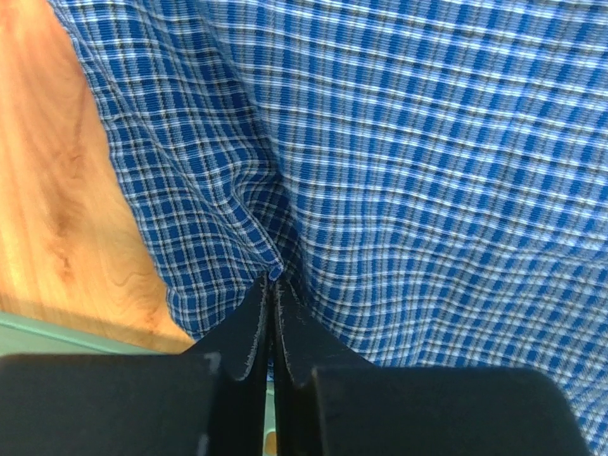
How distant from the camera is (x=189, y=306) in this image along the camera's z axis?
14.9 cm

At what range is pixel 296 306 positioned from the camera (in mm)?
109

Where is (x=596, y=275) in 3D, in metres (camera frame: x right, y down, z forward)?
(0.087, 0.014, 0.128)

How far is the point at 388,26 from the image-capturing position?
0.103 metres

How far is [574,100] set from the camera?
4.27 inches

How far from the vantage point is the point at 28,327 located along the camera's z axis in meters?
0.176

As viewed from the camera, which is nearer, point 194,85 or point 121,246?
point 194,85

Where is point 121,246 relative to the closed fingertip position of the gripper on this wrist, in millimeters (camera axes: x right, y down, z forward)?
(-59, -13, 6)

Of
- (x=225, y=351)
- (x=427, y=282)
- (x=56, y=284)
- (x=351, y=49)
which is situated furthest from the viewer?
(x=56, y=284)

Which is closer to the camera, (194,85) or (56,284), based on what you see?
(194,85)

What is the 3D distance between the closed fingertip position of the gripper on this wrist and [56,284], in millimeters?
97

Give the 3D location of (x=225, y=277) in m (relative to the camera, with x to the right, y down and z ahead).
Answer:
(-0.029, 0.018, 0.148)

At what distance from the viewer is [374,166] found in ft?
0.390

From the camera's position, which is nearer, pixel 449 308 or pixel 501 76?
pixel 501 76

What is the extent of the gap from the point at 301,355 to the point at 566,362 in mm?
112

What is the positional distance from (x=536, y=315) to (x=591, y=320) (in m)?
0.016

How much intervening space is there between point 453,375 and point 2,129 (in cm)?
16.5

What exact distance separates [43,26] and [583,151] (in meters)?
0.158

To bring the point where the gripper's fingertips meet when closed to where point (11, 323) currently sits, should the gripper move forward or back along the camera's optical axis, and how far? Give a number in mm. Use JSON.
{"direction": "forward", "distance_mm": 28}

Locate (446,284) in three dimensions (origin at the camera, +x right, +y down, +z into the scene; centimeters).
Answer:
(4.6, 1.8, 13.7)

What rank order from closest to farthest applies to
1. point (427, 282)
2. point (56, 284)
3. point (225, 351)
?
point (225, 351) → point (427, 282) → point (56, 284)

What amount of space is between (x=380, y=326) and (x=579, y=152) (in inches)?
2.94

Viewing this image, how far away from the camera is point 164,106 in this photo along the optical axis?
116mm

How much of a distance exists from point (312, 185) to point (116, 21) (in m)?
0.069

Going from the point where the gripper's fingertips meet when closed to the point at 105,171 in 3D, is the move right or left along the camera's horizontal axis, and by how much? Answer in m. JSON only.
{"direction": "left", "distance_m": 0.058}

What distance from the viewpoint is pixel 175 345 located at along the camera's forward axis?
17.5cm

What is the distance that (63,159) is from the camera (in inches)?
5.52
